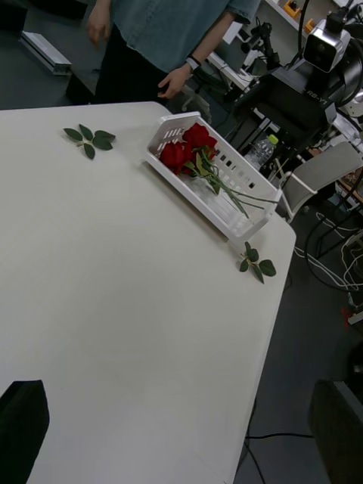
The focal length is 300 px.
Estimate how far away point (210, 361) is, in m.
0.51
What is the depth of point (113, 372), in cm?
40.0
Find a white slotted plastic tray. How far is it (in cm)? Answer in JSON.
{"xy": [234, 170], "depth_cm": 93.2}
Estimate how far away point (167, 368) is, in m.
0.45
